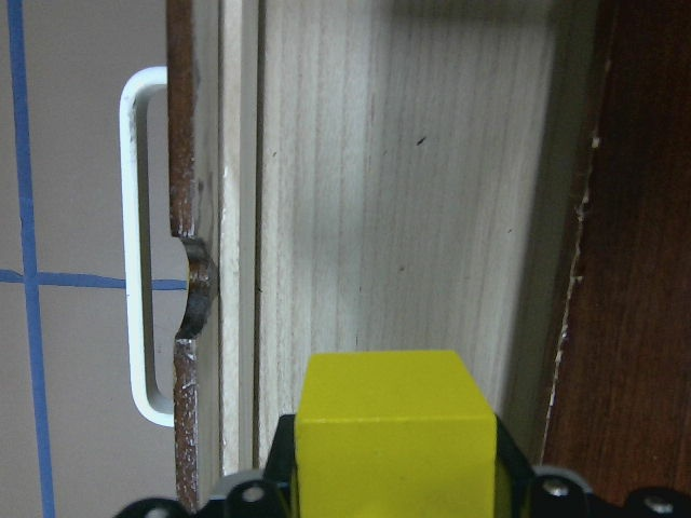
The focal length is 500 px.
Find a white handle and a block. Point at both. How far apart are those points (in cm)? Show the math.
White handle: at (147, 81), depth: about 20.8 cm
Block: at (396, 426), depth: about 12.5 cm
Difference across the image: about 15.1 cm
Depth difference = 20.8 - 12.5 = 8.3 cm
Total distance = sqrt(difference across the image^2 + depth difference^2) = sqrt(15.1^2 + 8.3^2) = 17.2 cm
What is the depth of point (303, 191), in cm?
25.1
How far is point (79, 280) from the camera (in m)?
0.38
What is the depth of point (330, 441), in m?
0.12
